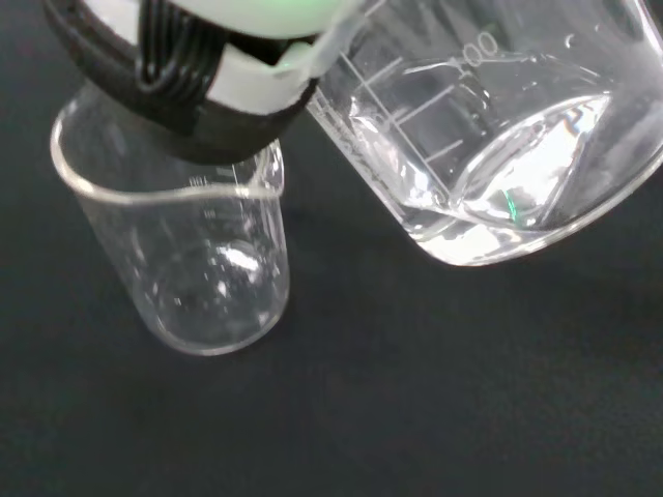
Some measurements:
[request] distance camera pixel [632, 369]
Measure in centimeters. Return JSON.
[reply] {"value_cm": 25.2}
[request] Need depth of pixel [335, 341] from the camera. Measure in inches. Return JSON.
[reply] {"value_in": 10.3}
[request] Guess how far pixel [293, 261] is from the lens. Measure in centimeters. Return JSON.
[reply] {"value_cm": 28.8}
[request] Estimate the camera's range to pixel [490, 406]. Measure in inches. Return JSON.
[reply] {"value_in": 9.6}
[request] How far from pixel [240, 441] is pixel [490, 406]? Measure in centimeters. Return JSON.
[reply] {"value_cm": 9.6}
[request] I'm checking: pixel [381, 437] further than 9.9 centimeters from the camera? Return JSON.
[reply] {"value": true}
